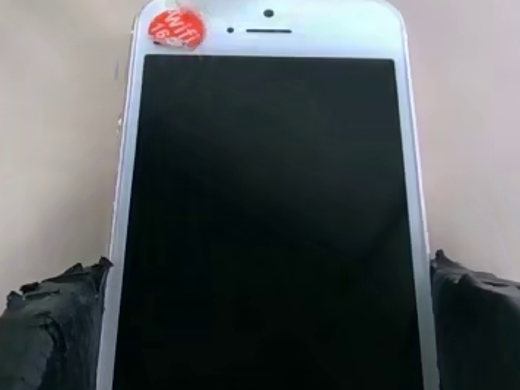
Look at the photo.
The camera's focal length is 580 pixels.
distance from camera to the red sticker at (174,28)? Close to 11.9 cm.
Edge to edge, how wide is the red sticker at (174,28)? It measures about 1.1 cm.
